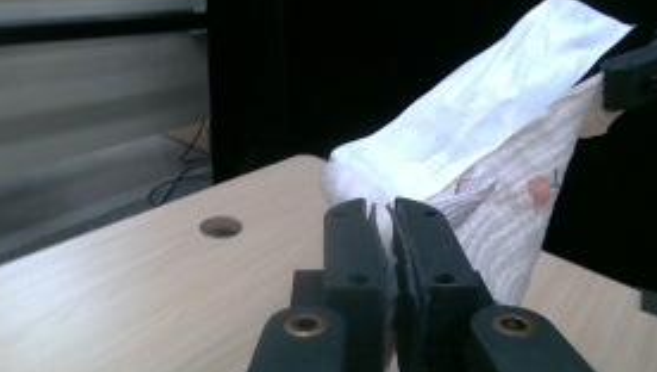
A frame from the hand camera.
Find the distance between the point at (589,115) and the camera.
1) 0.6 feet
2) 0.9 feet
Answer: 2)
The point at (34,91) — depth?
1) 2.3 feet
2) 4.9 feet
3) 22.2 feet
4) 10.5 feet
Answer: 2)
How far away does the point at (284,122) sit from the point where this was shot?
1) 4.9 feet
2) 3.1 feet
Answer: 1)
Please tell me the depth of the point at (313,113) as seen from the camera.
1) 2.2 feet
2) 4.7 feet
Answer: 2)
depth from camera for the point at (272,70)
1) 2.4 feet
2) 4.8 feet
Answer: 2)
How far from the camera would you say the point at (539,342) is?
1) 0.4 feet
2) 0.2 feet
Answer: 2)
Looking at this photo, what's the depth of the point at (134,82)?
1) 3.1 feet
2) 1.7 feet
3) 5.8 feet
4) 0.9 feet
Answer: 3)
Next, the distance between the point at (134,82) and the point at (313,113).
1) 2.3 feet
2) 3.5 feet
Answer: 1)
